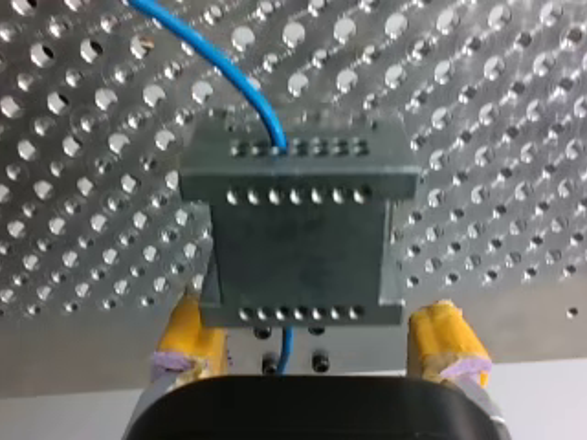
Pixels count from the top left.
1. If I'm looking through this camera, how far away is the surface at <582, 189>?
10.0 inches.
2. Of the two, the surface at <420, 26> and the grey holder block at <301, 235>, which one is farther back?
The surface at <420, 26>.
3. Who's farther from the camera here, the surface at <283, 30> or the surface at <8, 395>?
The surface at <8, 395>.
